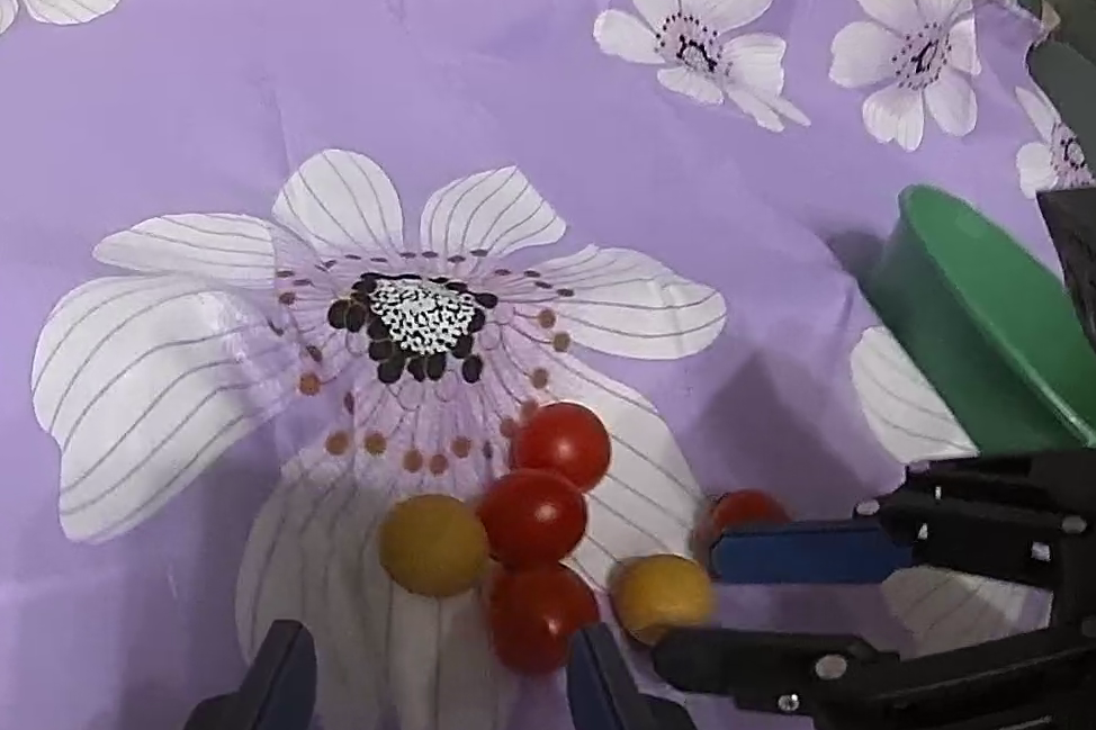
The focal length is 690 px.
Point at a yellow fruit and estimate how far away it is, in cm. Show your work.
Location: (434, 540)
Opposite edges: (379, 546), (487, 546)
Span in pixels = 487 - 379 = 108 px
Actual span ≈ 2.7 cm
Distance from the camera = focal length · actual span / span in pixels = 690 · 2.7 / 108 = 17.3 cm
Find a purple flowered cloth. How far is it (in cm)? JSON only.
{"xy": [183, 134], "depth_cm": 26.7}
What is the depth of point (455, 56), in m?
0.378
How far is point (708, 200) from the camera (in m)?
0.331
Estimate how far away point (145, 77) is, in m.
0.290
